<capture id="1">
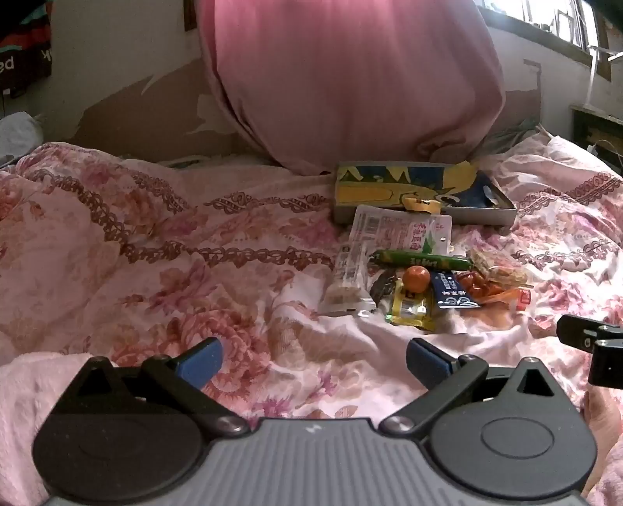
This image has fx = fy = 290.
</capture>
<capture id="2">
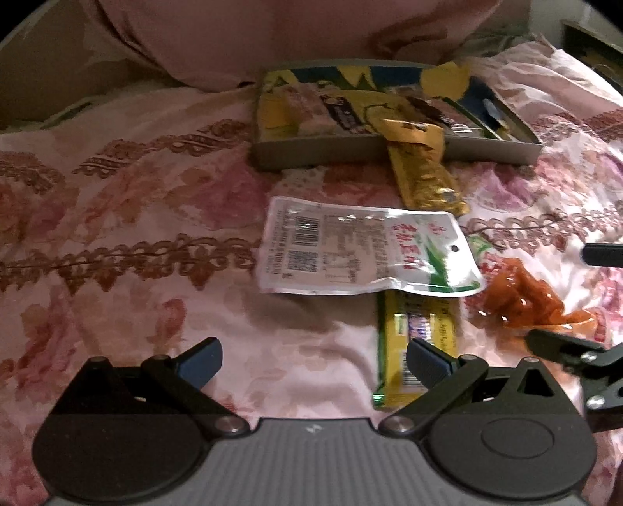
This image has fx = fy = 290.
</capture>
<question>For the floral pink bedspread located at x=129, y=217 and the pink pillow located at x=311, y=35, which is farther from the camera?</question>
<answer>pink pillow</answer>
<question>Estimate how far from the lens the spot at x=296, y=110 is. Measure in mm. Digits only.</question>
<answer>291</answer>
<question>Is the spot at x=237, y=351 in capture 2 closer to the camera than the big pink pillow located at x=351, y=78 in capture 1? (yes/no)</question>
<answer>yes</answer>
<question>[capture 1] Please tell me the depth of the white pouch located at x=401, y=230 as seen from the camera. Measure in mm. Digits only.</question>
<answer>444</answer>
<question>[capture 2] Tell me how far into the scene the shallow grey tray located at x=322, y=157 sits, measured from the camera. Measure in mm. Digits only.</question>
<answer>273</answer>
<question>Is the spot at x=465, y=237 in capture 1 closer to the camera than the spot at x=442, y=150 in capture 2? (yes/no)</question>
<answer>no</answer>
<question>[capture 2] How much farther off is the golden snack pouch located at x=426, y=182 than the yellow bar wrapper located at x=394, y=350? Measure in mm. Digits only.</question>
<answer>79</answer>
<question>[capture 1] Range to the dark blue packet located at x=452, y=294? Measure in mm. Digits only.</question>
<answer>299</answer>
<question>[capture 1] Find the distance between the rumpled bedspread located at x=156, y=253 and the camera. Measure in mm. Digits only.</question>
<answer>479</answer>
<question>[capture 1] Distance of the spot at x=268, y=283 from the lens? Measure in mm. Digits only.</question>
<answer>382</answer>
